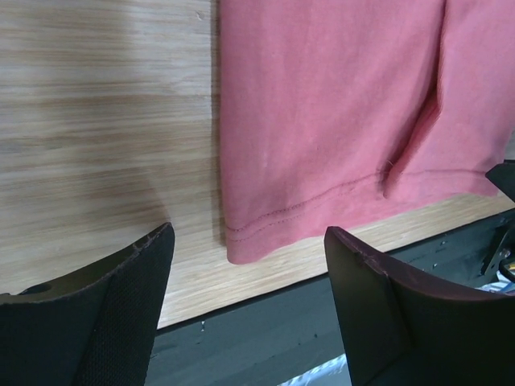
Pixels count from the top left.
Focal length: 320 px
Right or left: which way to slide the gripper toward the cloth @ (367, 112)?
Right!
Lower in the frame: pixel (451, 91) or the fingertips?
The fingertips are lower in the frame.
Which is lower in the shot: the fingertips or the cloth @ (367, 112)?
The fingertips are lower in the shot.
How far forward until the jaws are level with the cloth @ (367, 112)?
It's 63 mm.
